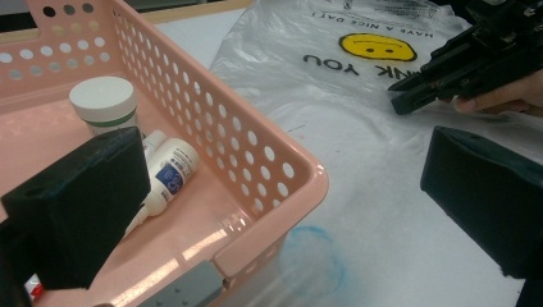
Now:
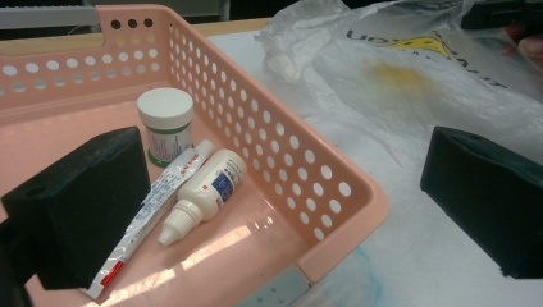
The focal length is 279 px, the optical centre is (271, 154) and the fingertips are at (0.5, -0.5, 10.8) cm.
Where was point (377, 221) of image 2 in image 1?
[315, 201]
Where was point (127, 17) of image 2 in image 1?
[61, 2]
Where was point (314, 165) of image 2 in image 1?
[258, 147]
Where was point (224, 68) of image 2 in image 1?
[166, 51]
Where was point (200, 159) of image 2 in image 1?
[149, 150]
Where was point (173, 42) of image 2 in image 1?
[118, 28]
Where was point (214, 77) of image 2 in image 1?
[158, 62]
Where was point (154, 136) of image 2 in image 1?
[94, 129]
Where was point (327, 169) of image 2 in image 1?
[269, 150]
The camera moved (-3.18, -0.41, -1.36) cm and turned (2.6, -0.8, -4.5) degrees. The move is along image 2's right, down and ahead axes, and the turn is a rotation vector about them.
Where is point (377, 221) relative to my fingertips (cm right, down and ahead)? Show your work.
Match in image 1: (315, 201)
Lens distortion: small
Corrected for the turn = (315, 201) rotated by (-2.6, 0.8, 4.5) degrees = (315, 218)
Disparity in x = 315 - 377 = -62 px
Pixels from centre = 315 - 271 = 44 px
Depth = (focal length * move right - pixels from centre * move ahead) / disparity = (279 * (-3.18) - 44 * (-1.36)) / (-62) = (-887.22 - (-59.84)) / (-62) = -827.38 / (-62) = 13.3 cm
Right of the camera = (x - centre x) * depth / focal length = (377 - 271) * 13.3 / 279 = 5.1 cm
Down from the camera = (y - centre y) * depth / focal length = (221 - 154) * 13.3 / 279 = 3.2 cm
From the fingertips = (right, down, depth) - fingertips = (5.1, 3.2, 13.3) - (0.5, -0.5, 10.8) = (4.6, 3.7, 2.5) cm
Would the fingertips close on that exact spot? no
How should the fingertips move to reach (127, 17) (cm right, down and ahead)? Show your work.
Match in image 1: (61, 2)
Lens distortion: small
Corrected for the turn = (61, 2) rotated by (-2.6, 0.8, 4.5) degrees = (84, 4)
Disparity in x = 84 - 127 = -43 px
Pixels from centre = 84 - 271 = -187 px
Depth = (focal length * move right - pixels from centre * move ahead) / disparity = (279 * (-3.18) - (-187) * (-1.36)) / (-43) = (-887.22 - 254.32) / (-43) = -1141.54 / (-43) = 26.5 cm
Right of the camera ≈ -13.9 cm
Down from the camera ≈ -13.2 cm
From the fingertips = (right, down, depth) - fingertips = (-13.9, -13.2, 26.5) - (0.5, -0.5, 10.8) = (-14.4, -12.7, 15.7) cm
Would the fingertips close on that exact spot? no
